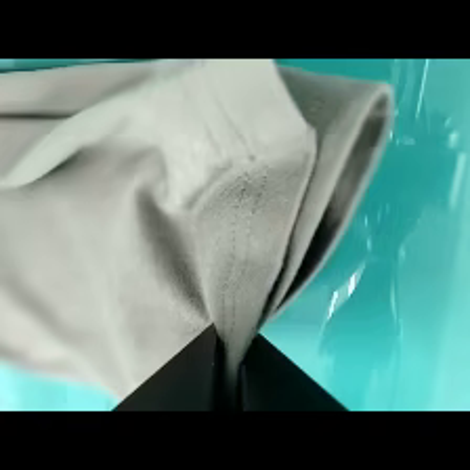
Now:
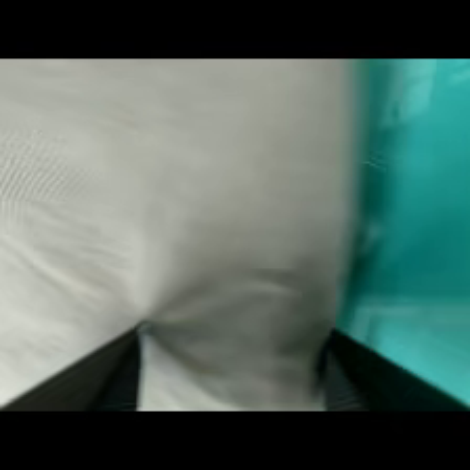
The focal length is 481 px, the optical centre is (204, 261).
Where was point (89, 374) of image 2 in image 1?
on the gripper
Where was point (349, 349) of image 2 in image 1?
on the gripper
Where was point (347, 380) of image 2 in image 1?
on the gripper
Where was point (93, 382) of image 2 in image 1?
on the gripper
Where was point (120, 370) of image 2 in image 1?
on the gripper
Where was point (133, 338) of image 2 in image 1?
on the gripper
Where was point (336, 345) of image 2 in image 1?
on the gripper
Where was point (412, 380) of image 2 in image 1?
on the gripper
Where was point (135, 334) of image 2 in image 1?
on the gripper
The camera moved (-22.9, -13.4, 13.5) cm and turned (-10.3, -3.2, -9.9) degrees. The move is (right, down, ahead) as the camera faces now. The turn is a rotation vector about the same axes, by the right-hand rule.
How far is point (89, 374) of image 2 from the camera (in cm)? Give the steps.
In image 1: it moves with the camera, so can't triangulate
Depth by eye ≈ 12.5 cm
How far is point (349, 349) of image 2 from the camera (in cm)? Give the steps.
In image 1: it moves with the camera, so can't triangulate
Depth by eye ≈ 13.7 cm
